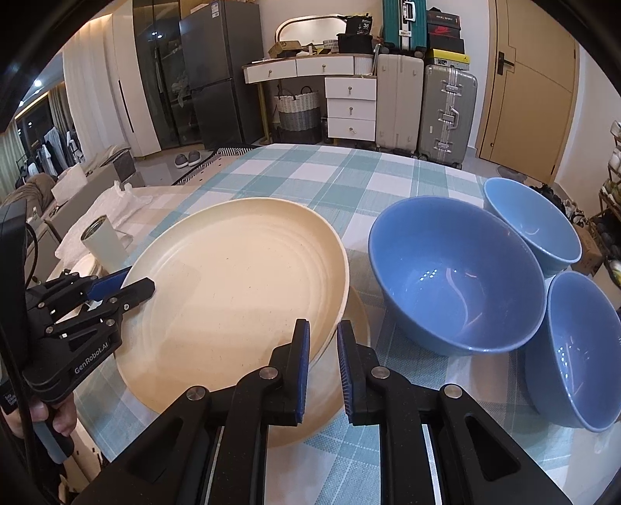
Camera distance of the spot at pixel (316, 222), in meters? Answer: 0.18 meters
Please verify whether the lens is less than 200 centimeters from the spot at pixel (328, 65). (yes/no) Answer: yes
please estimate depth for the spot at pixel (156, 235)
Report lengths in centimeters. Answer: 37 centimeters
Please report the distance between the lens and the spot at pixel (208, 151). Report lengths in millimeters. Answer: 2131 millimeters
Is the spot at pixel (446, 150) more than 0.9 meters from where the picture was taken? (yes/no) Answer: yes
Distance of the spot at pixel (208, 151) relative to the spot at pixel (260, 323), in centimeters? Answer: 264 centimeters
